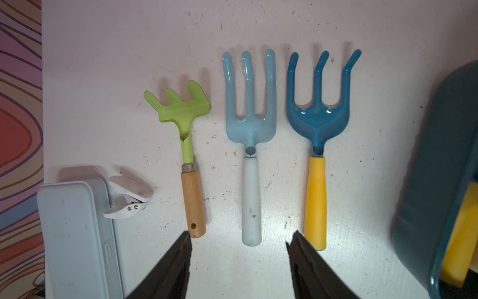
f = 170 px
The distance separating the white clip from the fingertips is 0.183 metres.
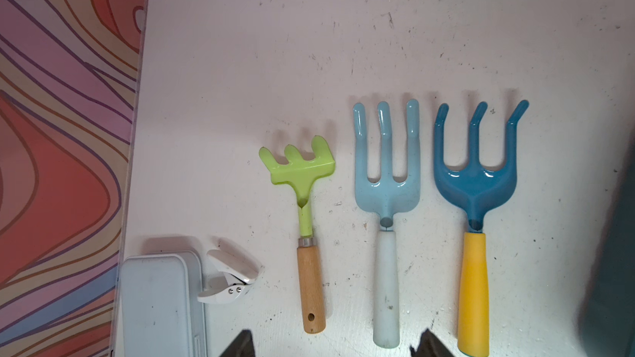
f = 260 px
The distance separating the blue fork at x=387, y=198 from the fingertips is 0.174 metres.
